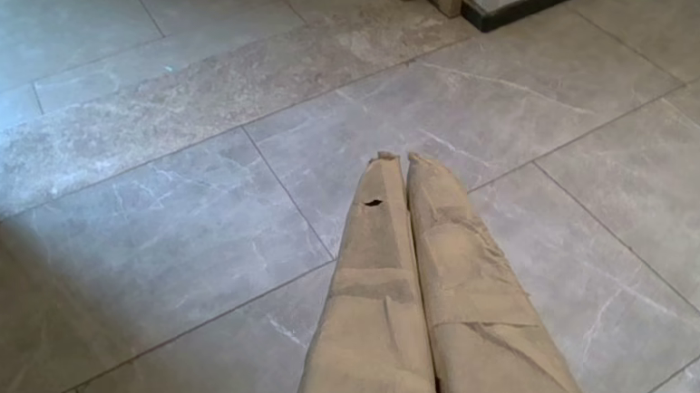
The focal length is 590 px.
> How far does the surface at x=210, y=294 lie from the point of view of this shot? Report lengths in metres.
around 0.897 metres
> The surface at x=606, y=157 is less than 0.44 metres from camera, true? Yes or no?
no
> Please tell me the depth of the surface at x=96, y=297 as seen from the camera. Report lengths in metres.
around 0.899 metres
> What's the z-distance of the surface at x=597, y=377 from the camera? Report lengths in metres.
around 0.790 metres
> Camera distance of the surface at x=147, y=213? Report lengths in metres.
around 1.009 metres
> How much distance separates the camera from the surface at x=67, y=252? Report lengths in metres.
around 0.961 metres
